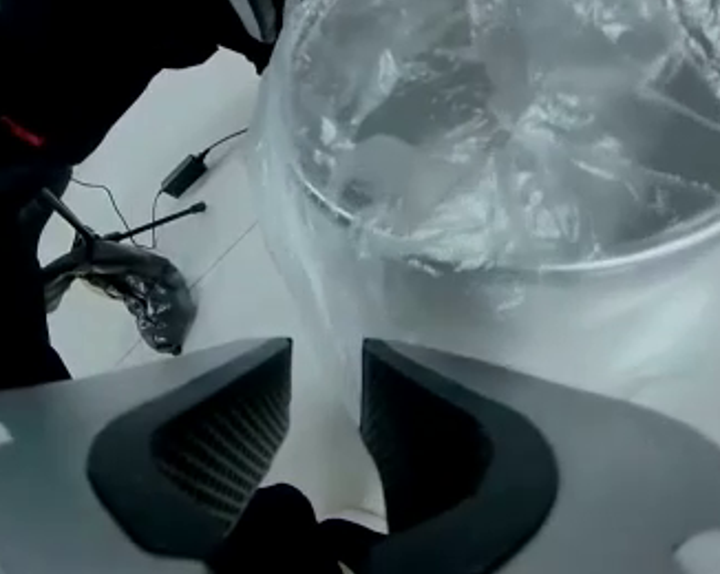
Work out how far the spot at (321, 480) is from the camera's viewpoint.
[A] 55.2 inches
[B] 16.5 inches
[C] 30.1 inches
[B]
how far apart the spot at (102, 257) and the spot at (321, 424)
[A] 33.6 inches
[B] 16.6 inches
[B]
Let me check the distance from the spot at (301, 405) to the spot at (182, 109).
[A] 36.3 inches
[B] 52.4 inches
[A]
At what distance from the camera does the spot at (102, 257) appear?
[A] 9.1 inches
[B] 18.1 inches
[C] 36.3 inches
[B]
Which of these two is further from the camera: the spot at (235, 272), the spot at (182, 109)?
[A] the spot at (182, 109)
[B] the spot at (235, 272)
[A]
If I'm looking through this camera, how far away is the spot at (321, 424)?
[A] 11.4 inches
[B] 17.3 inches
[B]
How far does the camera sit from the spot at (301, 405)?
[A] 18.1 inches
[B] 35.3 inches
[A]
